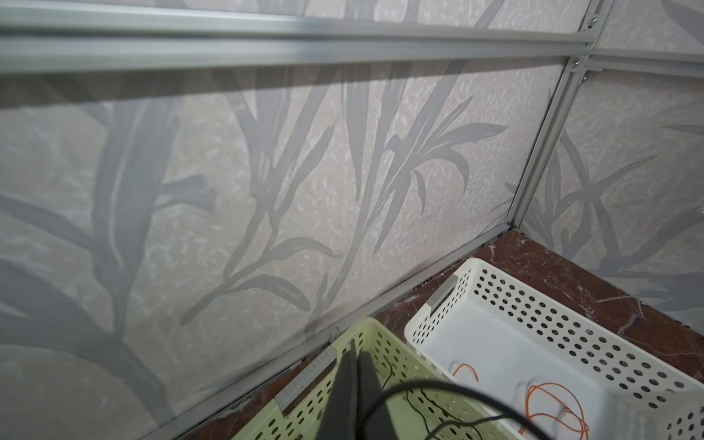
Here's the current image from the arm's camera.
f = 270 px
> Distance of pixel (667, 427) relative to pixel (386, 125)? Answer in mm.
Approx. 493 mm
> Distance of pixel (130, 376) relative to pixel (91, 80)? Answer in mm.
Approx. 281 mm
> Distance of pixel (355, 53) relative to pixel (646, 356)? Answer in mm.
Approx. 482 mm
